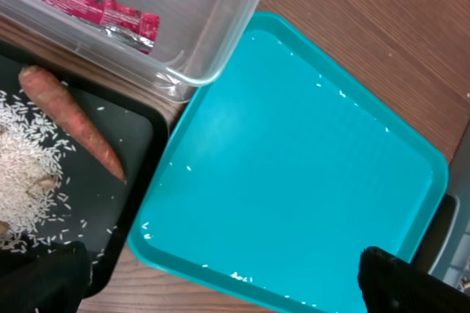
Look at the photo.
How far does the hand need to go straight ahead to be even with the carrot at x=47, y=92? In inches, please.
6.4
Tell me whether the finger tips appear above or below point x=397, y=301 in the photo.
above
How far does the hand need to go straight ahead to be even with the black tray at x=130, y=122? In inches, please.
7.8
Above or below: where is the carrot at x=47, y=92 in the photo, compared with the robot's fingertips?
above
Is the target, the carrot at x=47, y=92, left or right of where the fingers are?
left
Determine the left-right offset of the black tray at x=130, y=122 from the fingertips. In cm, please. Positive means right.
-9.4
